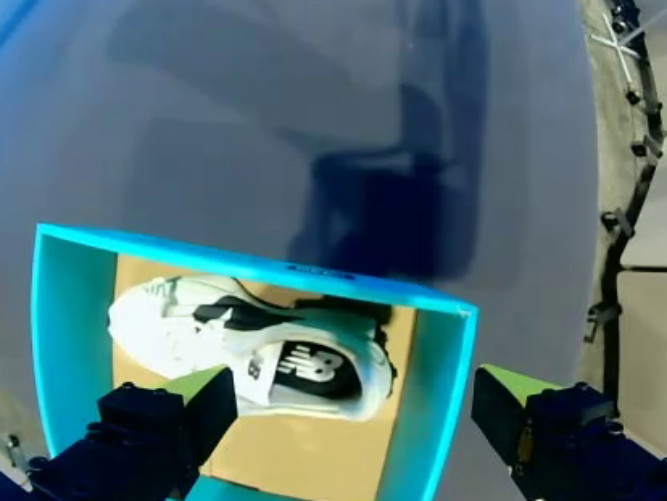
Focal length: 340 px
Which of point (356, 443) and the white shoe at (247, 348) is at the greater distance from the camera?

point (356, 443)

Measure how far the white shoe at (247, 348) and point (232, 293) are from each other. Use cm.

8.3

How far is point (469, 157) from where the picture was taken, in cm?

35.4

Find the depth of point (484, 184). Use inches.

13.9

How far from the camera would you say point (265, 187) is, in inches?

14.1

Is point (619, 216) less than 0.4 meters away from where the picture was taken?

no

